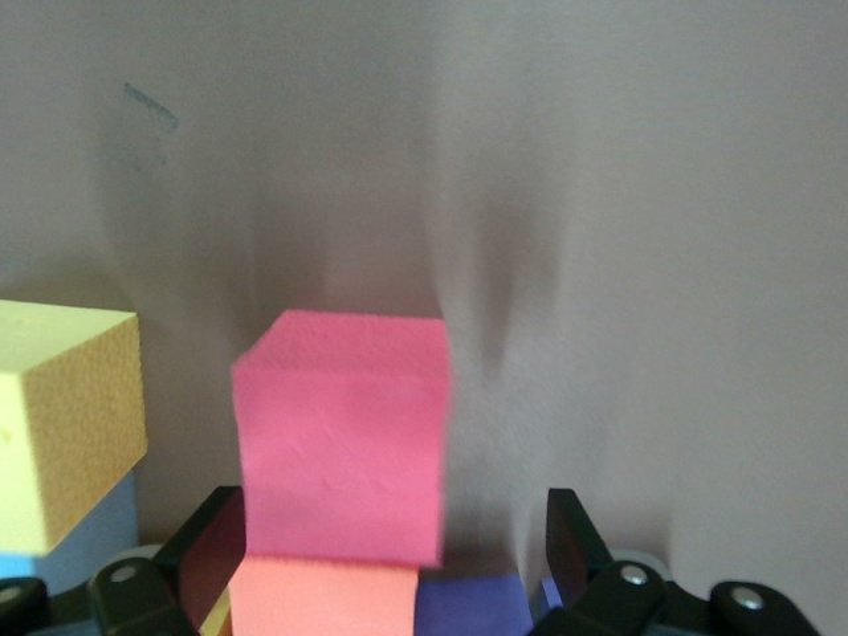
Input: How far is the light blue block at (107, 530) from me, looking through this camera, in cm? Answer in a sentence.
Output: The camera is 19.7 cm from the light blue block at (107, 530).
Input: to reach the light blue block at (107, 530) do the jaws go right?
Output: nope
